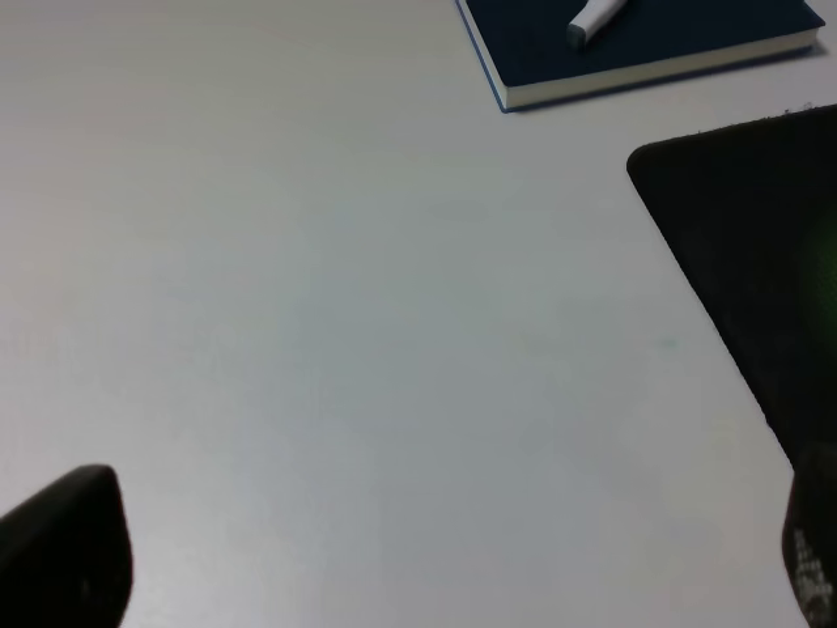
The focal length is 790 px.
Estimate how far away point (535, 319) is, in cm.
42.1
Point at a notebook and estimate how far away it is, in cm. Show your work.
Location: (654, 46)
Endpoints: (478, 56), (782, 56)
Size in pixels = 782 − 478 = 304 px
Actual size ≈ 20.0 cm
Depth = focal length × actual size / size in pixels = 790 × 20.0 / 304 = 52.0 cm
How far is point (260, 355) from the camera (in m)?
0.41
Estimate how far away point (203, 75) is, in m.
0.53
